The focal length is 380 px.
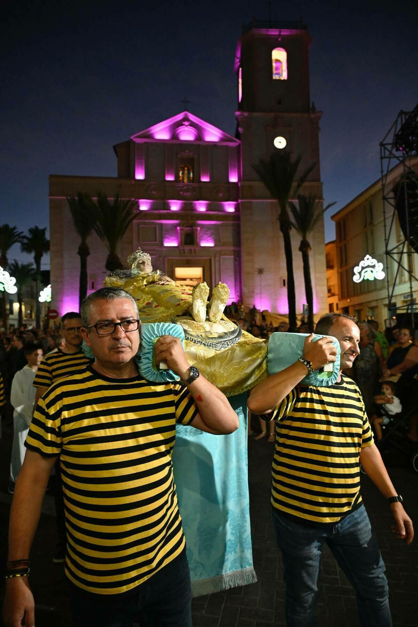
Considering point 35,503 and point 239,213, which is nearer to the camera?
point 35,503

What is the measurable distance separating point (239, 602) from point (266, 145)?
108 feet

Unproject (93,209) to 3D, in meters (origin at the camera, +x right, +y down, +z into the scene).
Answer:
(-6.98, -6.27, 23.11)

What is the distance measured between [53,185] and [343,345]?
1262 inches

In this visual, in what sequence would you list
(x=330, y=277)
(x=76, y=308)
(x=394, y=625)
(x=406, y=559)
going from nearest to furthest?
(x=394, y=625)
(x=406, y=559)
(x=76, y=308)
(x=330, y=277)

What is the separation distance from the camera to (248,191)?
30.8m

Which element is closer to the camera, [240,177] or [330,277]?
[240,177]

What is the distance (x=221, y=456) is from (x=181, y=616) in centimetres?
127

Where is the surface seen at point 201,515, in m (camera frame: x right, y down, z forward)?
(-0.06, 1.48, 2.81)

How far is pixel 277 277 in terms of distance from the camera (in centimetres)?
3073

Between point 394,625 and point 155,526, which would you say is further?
point 394,625

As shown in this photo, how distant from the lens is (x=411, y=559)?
3428 millimetres

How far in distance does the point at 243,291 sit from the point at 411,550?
89.3 feet

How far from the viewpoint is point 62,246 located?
97.9 feet

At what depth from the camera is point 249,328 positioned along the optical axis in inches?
436

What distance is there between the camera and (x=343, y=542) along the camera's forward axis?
2010mm

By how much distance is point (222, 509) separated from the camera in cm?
287

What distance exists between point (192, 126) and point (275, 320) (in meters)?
17.4

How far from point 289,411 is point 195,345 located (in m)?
0.74

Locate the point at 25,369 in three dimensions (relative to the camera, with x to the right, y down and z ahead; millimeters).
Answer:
(-2409, 740, 5043)

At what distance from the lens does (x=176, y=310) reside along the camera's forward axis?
305cm

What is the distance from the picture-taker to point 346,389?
2164 mm

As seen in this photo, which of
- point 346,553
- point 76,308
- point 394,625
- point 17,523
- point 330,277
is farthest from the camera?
point 330,277
